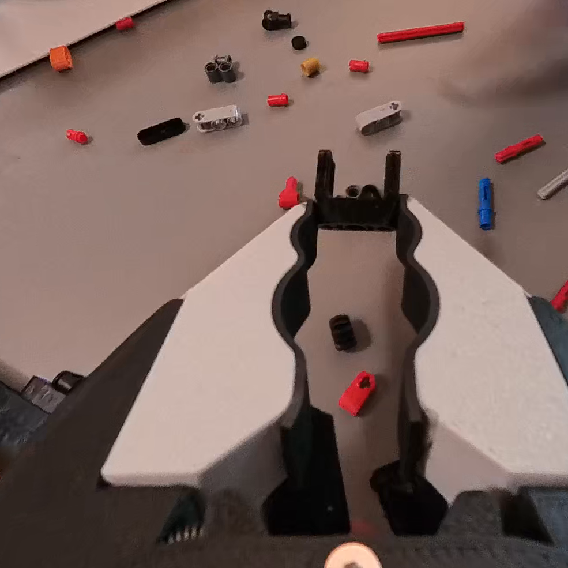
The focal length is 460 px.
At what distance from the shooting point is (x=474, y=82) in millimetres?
220

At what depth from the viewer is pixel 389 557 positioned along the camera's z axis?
0.052m

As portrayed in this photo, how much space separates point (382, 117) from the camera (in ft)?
0.700

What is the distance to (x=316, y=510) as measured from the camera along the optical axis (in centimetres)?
16.1

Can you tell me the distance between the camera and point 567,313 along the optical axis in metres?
0.167

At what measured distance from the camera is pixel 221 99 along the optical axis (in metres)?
0.249

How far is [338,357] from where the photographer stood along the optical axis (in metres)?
0.181
